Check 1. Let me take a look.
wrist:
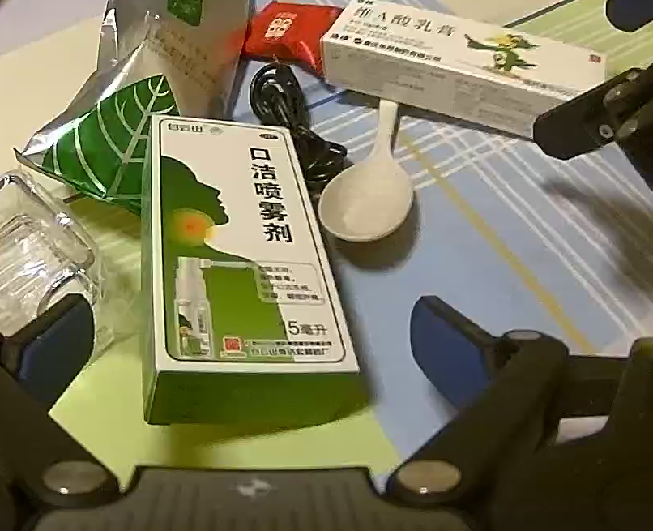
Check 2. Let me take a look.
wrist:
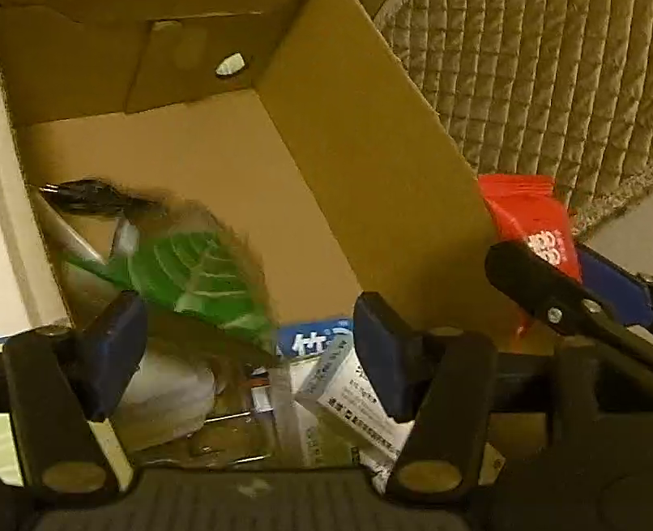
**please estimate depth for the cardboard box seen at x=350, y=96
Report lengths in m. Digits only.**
0.365

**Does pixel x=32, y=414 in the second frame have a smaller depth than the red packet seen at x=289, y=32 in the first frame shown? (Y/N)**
Y

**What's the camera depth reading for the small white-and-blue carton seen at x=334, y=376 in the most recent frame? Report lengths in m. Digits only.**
0.272

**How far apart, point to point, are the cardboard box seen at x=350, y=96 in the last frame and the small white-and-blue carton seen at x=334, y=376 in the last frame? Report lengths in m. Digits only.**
0.180

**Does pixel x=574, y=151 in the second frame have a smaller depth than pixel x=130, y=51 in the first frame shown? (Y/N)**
N

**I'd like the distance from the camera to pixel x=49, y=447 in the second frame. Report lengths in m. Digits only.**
0.067

